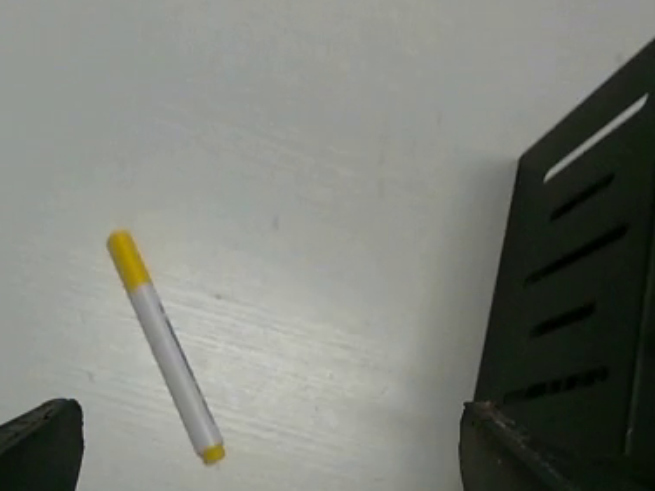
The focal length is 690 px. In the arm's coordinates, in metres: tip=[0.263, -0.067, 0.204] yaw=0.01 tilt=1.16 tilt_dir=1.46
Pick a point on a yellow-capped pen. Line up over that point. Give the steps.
Yellow-capped pen: at (168, 347)
Spot straight below the gripper: (180, 474)
Gap right in the image ~ -0.009 m
Gap up in the image ~ 0.061 m
Image right, in the arm's axes = (cos(yaw), sin(yaw)) = (cos(0.01), sin(0.01)) = (1.000, 0.010)
Image up, in the arm's axes = (-sin(yaw), cos(yaw)) = (-0.010, 1.000)
Move = gap right * image right + gap up * image up = -0.009 * (1.000, 0.010) + 0.061 * (-0.010, 1.000) = (-0.010, 0.061) m
Target = tip + move = (0.263, -0.067) + (-0.010, 0.061) = (0.253, -0.006) m
Distance to move = sqrt((-0.010)**2 + 0.061**2) = 0.062 m
Already lined up (within 0.02 m)? 0.062 >= 0.02, so no
